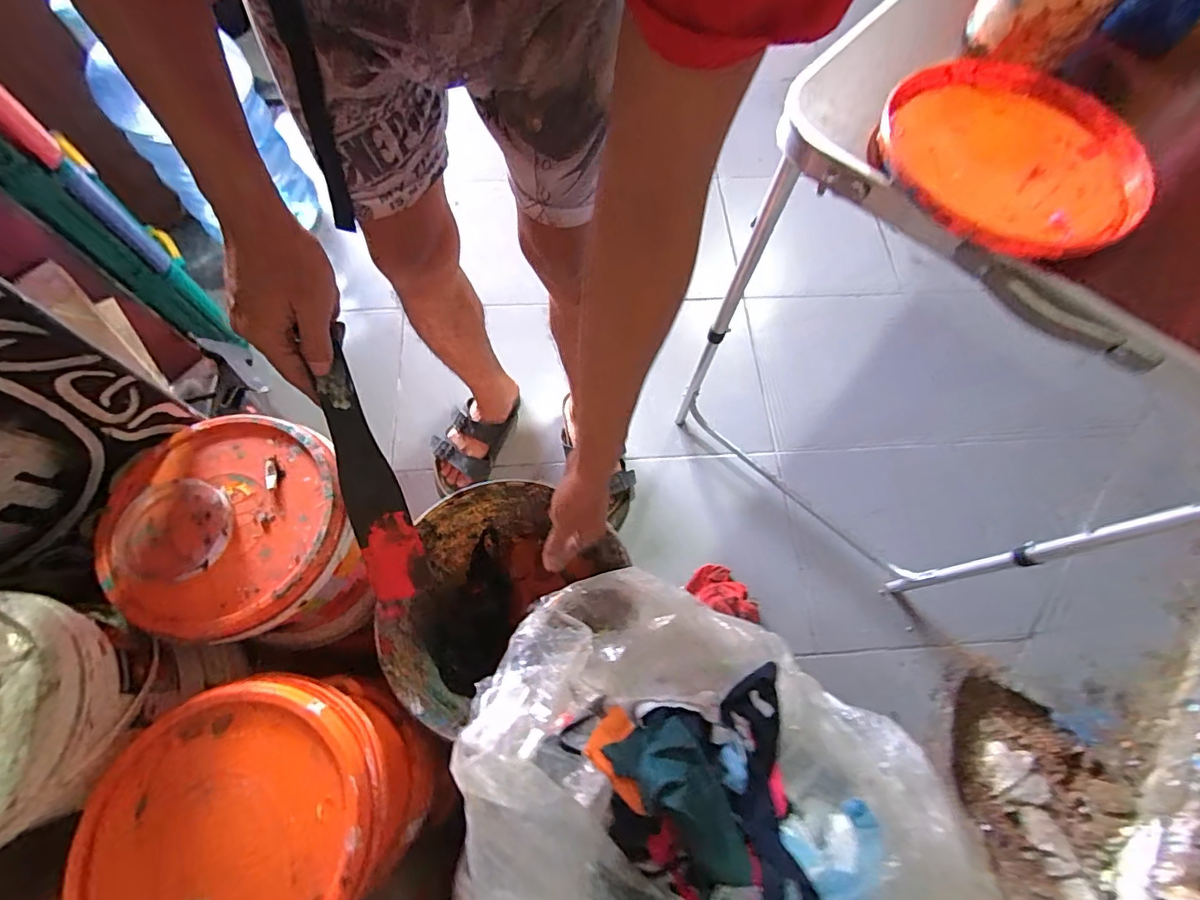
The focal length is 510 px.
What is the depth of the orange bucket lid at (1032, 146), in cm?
44.6
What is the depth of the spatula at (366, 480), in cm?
42.5
